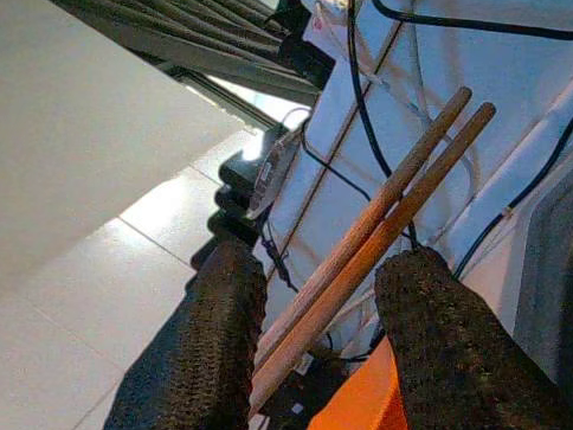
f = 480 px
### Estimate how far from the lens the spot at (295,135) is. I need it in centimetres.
54.7 centimetres

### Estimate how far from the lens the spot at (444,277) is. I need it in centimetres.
8.9 centimetres

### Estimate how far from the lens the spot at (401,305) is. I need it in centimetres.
9.0 centimetres

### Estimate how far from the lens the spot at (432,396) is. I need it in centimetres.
7.2 centimetres

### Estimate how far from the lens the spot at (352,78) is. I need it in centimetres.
47.4 centimetres

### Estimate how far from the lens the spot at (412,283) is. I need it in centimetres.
9.0 centimetres

